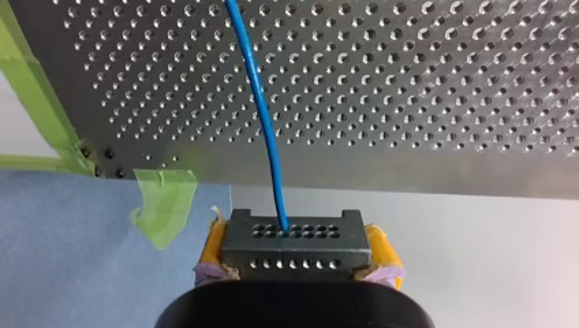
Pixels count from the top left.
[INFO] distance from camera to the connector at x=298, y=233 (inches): 5.3
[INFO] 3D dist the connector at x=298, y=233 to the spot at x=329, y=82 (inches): 9.5
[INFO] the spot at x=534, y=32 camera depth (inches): 11.9
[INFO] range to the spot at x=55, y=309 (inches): 26.5
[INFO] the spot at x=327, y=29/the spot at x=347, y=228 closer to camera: spot at x=347, y=228
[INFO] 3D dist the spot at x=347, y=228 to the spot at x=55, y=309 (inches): 27.6
